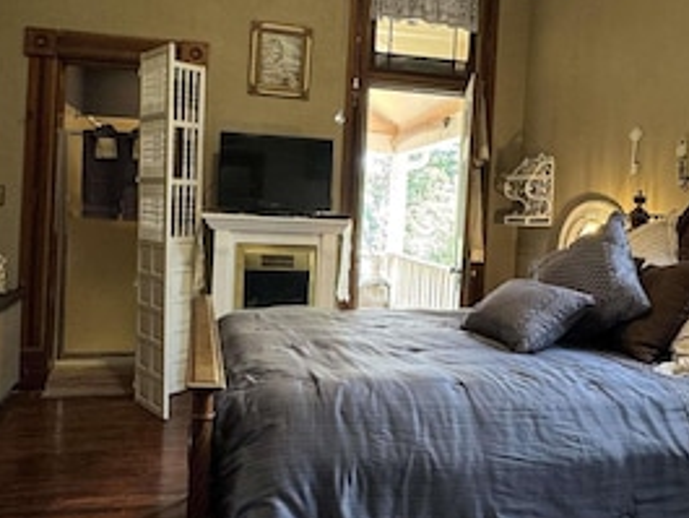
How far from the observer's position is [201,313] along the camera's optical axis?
2184 mm

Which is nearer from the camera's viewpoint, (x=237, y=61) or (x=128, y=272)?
(x=237, y=61)

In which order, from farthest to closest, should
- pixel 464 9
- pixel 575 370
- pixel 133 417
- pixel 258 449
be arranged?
pixel 464 9, pixel 133 417, pixel 575 370, pixel 258 449

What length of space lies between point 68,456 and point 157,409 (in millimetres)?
731

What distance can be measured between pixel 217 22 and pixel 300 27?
1.78ft

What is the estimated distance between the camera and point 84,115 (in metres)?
5.18

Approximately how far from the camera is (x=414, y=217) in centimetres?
649

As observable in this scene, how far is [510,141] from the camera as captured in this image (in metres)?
4.84

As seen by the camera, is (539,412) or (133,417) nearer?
(539,412)

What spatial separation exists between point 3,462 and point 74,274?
2273mm

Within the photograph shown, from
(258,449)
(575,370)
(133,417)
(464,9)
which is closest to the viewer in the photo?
(258,449)

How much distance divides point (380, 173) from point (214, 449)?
5.88 meters

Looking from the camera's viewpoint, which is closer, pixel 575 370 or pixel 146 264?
pixel 575 370

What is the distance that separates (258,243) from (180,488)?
1683 millimetres

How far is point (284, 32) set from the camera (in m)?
4.43

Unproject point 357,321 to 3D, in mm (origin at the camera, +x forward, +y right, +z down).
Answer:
(2630, 57, 232)

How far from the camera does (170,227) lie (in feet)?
13.2

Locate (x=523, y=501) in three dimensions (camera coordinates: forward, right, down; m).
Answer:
(1.60, 0.42, 0.56)

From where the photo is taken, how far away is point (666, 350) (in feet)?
7.18

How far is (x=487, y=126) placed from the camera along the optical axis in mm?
4773

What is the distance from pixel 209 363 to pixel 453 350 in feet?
2.77

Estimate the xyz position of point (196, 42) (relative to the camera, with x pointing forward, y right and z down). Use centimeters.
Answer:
(433, -95, -141)

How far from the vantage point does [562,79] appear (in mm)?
4286
